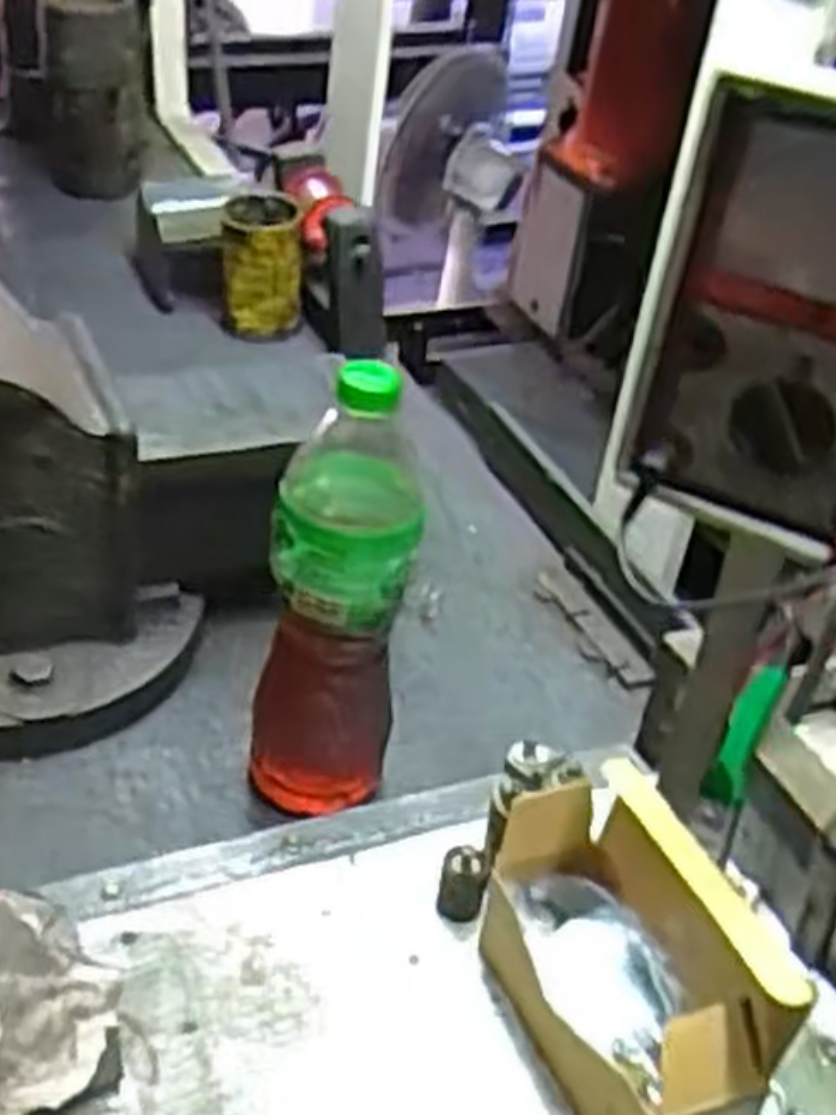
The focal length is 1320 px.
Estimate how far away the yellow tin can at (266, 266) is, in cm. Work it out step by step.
Endpoints: (260, 191), (265, 341)
True span ≈ 13.1 cm
Span in the image = sqrt((265 - 260)^2 + (341 - 191)^2) = 150 px
Depth = focal length * true span / span in the image = 1320 * 13.1 / 150 = 115.3 cm
